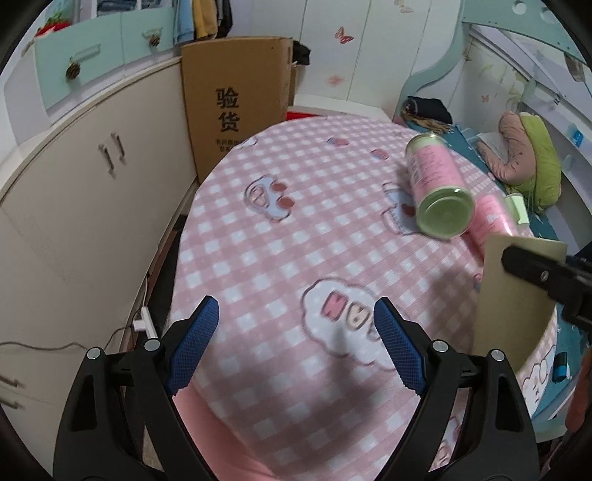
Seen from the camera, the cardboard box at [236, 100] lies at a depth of 815 millimeters.
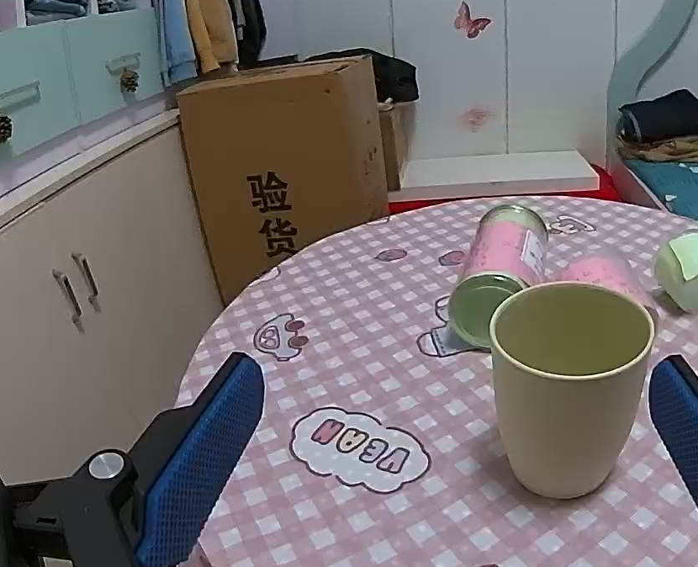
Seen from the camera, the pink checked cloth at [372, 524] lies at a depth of 269 millimeters.
